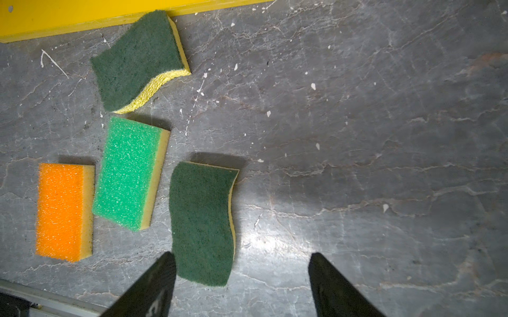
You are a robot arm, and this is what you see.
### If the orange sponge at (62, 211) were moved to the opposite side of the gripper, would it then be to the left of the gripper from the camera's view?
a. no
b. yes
a

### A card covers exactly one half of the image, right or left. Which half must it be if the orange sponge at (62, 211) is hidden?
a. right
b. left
b

